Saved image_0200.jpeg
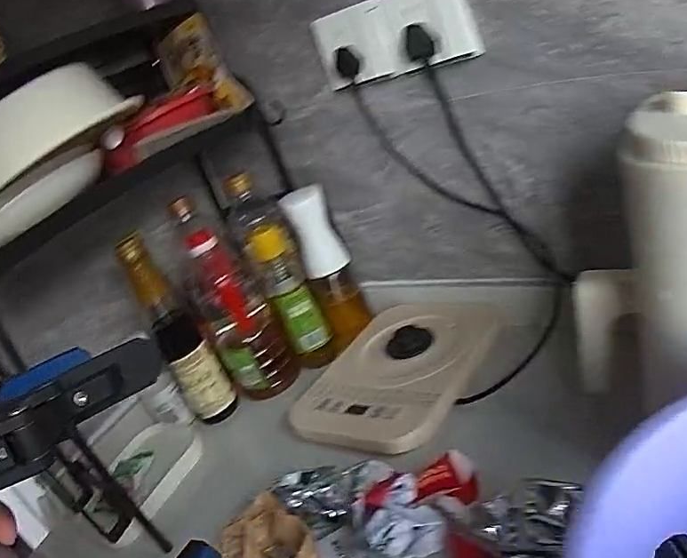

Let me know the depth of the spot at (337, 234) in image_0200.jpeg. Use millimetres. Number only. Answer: 708
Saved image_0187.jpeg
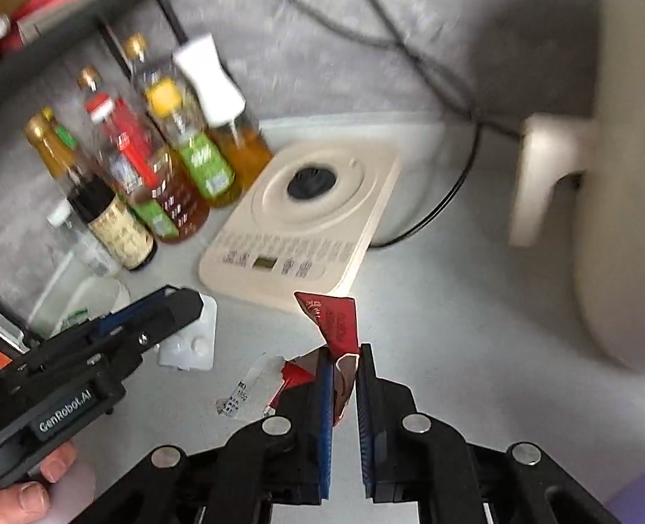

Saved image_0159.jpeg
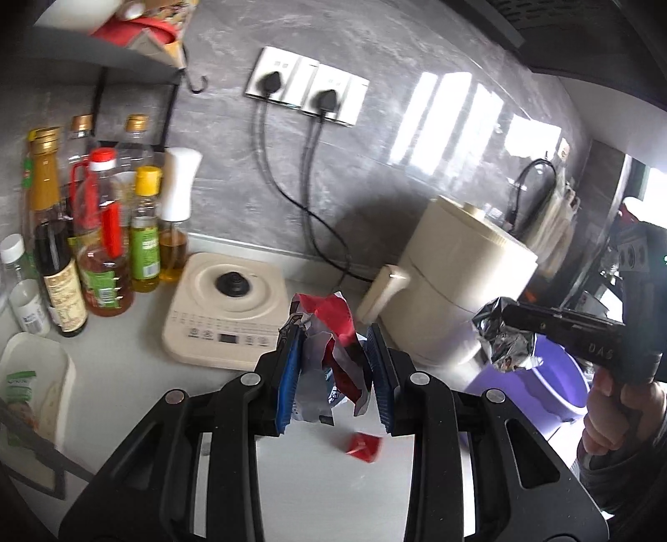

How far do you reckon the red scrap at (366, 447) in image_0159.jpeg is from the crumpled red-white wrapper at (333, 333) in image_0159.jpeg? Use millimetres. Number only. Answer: 218
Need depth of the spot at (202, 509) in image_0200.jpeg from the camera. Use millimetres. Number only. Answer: 514
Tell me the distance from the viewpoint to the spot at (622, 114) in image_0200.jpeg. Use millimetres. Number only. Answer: 423
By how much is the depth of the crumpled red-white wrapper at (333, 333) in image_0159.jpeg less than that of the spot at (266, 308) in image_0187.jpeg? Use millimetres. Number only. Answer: 215
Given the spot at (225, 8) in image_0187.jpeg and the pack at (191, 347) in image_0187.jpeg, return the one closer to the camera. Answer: pack at (191, 347) in image_0187.jpeg
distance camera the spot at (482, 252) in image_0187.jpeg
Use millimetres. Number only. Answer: 293
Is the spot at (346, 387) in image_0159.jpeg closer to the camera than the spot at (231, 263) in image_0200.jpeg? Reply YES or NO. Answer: YES
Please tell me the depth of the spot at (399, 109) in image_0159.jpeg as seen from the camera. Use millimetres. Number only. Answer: 370
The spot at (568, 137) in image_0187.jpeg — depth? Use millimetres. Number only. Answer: 172
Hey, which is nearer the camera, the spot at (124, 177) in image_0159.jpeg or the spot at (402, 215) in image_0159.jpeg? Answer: spot at (124, 177) in image_0159.jpeg
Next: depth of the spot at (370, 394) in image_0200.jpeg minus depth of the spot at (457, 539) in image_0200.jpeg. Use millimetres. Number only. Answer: 203
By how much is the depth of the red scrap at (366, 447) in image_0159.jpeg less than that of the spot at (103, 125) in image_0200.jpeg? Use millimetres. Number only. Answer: 218
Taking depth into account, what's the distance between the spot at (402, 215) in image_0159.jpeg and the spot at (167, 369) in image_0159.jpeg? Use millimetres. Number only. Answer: 473
